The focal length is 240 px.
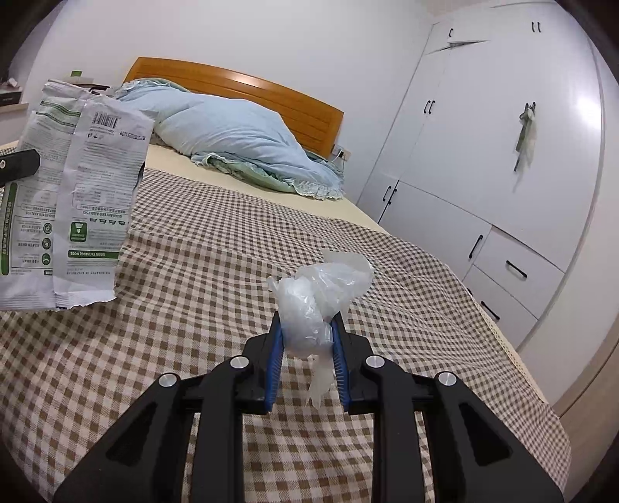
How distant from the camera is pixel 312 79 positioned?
1469 millimetres

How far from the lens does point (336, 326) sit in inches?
4.24

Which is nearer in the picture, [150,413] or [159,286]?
[150,413]

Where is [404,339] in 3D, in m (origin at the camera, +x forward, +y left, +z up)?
(0.283, -0.126, -0.108)

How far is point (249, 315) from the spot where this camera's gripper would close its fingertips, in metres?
0.11

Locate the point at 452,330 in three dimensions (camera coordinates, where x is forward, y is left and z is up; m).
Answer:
(0.346, -0.251, -0.127)

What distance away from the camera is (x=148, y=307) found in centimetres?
16.9

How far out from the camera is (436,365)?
0.805 ft

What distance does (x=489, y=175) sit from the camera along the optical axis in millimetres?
854

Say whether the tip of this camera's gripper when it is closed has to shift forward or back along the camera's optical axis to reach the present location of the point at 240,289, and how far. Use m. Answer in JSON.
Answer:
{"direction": "forward", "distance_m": 0.122}

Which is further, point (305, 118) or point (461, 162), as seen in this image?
point (305, 118)

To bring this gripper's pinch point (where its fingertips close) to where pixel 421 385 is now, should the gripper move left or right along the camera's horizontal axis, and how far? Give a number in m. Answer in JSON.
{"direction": "right", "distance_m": 0.040}

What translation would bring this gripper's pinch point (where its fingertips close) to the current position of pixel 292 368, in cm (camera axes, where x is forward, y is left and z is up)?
(5.4, 1.4, -5.5)

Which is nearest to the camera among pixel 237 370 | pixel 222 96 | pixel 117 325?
pixel 237 370

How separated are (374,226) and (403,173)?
3.020 ft

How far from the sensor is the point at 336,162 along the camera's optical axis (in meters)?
1.74

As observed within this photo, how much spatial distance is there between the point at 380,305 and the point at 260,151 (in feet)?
2.32

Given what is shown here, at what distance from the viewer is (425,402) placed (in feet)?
0.21

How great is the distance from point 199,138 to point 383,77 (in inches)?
66.38

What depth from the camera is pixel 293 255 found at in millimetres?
380

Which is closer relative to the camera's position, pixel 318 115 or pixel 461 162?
pixel 461 162

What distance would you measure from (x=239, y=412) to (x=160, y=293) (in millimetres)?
172

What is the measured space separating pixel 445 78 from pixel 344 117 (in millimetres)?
899

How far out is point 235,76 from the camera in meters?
1.29

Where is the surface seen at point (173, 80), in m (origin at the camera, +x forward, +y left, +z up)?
(1.160, 0.971, 1.275)

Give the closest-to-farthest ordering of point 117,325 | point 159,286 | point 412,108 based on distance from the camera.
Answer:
point 117,325 → point 159,286 → point 412,108

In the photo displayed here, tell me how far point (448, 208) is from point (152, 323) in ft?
4.34
